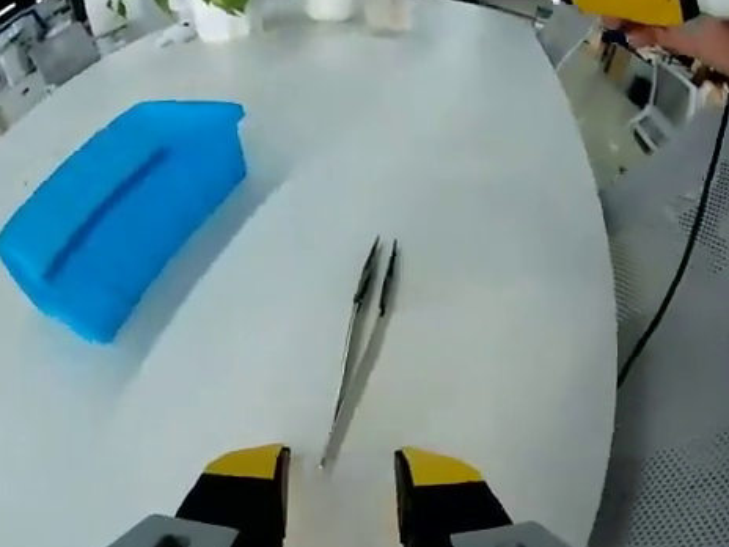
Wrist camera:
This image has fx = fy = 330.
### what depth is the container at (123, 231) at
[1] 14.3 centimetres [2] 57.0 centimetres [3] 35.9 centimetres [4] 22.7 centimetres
[1]

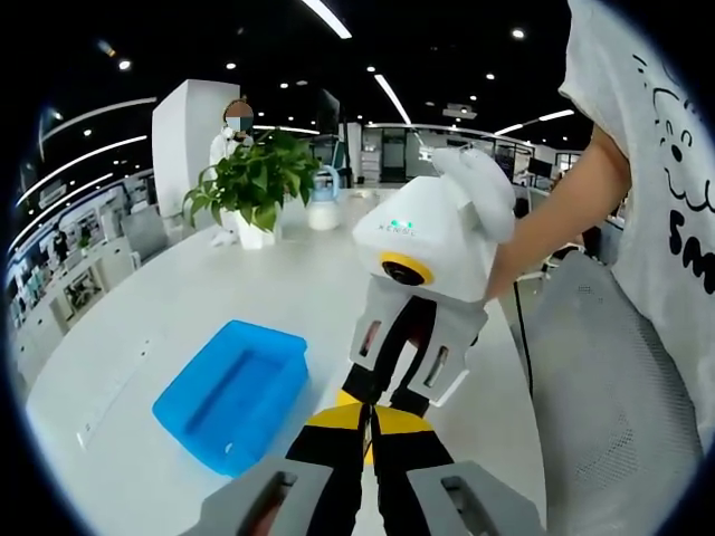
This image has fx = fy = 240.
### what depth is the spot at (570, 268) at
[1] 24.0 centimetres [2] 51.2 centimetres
[1]

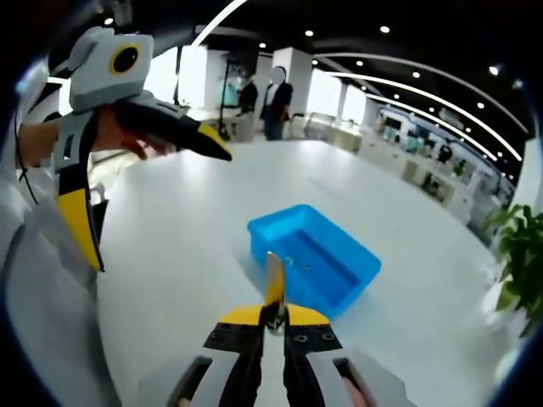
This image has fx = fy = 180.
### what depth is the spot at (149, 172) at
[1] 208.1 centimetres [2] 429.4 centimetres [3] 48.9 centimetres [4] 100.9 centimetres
[3]

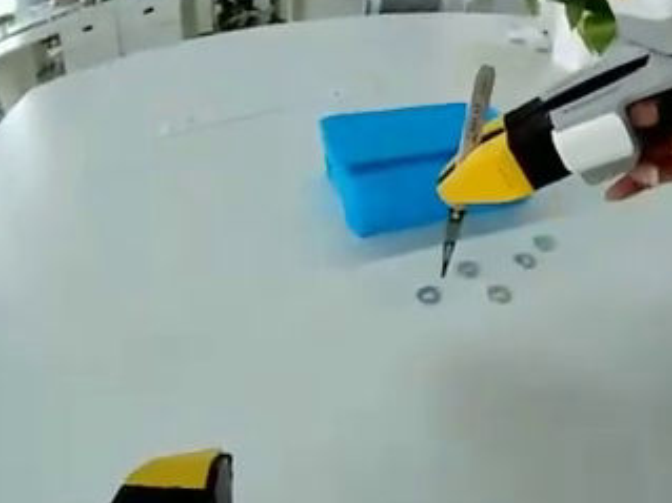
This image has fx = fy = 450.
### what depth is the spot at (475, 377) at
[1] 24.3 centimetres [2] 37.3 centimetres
[1]

